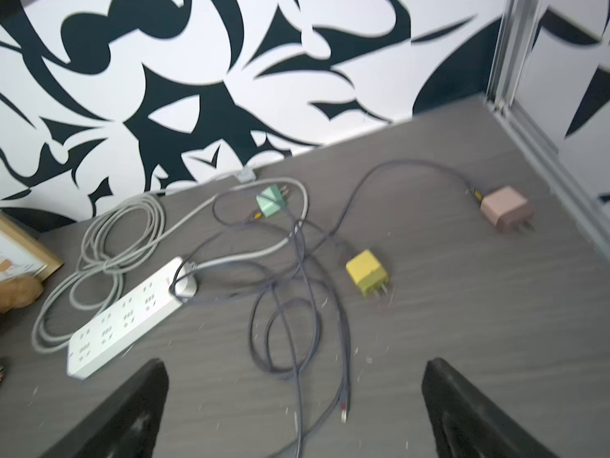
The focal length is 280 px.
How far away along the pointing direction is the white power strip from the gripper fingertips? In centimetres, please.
26.3 centimeters.
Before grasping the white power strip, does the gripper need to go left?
Yes.
